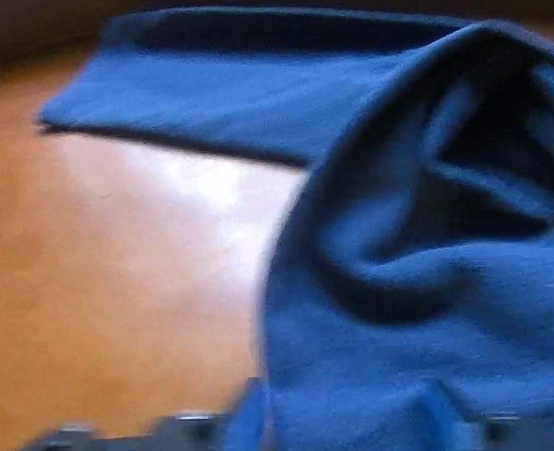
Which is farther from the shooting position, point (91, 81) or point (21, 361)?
point (91, 81)

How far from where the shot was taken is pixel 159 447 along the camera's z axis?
0.09 meters

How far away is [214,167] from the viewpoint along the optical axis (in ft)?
0.89

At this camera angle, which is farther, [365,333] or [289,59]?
[289,59]

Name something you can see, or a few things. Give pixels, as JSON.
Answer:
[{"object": "wooden table", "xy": [47, 233]}]

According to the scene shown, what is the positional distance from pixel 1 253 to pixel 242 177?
141 mm

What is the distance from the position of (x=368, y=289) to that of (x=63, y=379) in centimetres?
13.1

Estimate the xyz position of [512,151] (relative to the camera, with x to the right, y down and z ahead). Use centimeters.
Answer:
(10.7, -3.6, 22.6)

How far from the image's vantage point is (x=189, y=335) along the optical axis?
205 mm

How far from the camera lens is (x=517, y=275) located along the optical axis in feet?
0.53

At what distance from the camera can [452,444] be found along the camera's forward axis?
9.0 centimetres

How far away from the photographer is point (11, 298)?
24.2cm

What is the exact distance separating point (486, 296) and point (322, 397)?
6.3 cm

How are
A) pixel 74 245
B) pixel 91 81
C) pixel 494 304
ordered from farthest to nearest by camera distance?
pixel 91 81 → pixel 74 245 → pixel 494 304

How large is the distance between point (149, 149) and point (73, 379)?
140 mm

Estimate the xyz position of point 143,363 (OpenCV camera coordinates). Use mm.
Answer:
(-53, 53, 200)

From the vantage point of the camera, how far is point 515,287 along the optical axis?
160mm

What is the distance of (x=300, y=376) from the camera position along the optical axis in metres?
0.17
